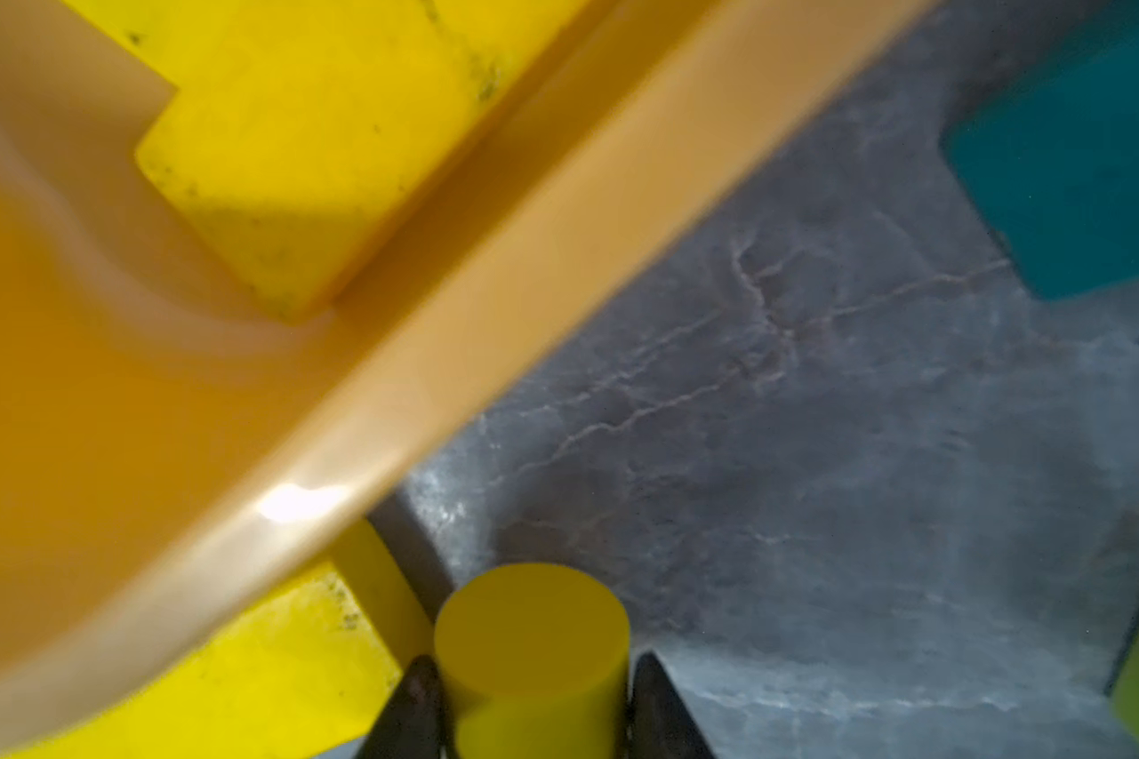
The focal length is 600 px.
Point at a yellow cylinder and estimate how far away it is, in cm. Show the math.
Position in the image: (567, 678)
Opposite edges: (452, 723), (624, 723)
Apparent span = 624 - 452 = 172 px
True span: about 2.4 cm
Depth = focal length * true span / apparent span = 600 * 2.4 / 172 = 8.4 cm
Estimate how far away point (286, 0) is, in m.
0.072
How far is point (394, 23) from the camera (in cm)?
7.1
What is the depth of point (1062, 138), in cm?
7.6
